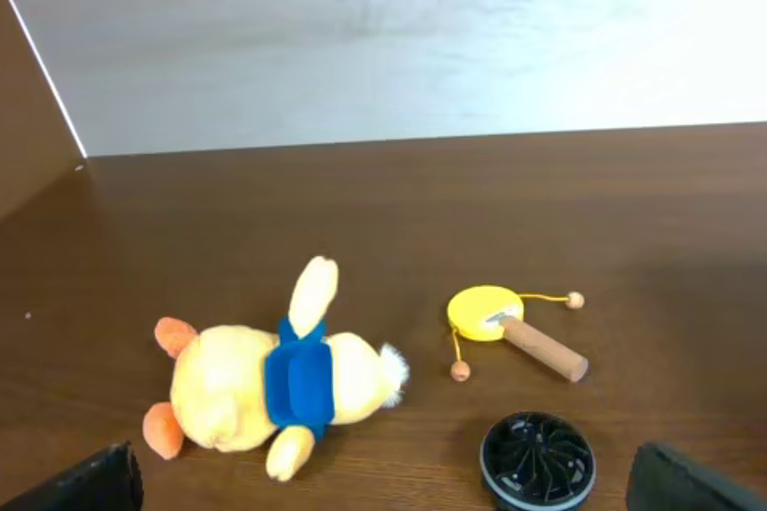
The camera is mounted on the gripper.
Question: Is the yellow disc situated farther than 40 cm from the tips of the gripper's fingers, straight-line? Yes or no?
Answer: No

Question: Vertically in the frame, which direction is the yellow disc from the yellow plush duck: down or up?
Answer: Up

Question: To align with the stationary gripper, must the orange ball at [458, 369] move right? Yes or no?
Answer: No

Question: right or left: where does the orange ball have to go to get to the yellow plush duck?
Answer: Left

